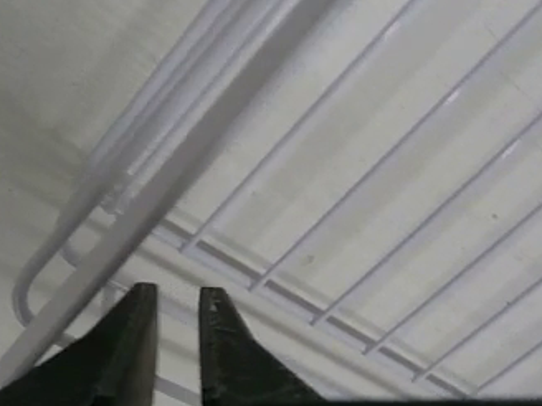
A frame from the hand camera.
1. Tell me how far into the scene the spot at column 192, row 207 sits, measured from the camera.
22.8 cm
2. Tell me how far into the scene the spot at column 38, row 245 sits, measured from the camera.
22.2 cm
3. Tell me how far into the scene the spot at column 372, row 358 sits, measured from the camera.
29.1 cm
4. Tell me how far into the scene the spot at column 194, row 118 sits, measured from the camera.
21.1 cm
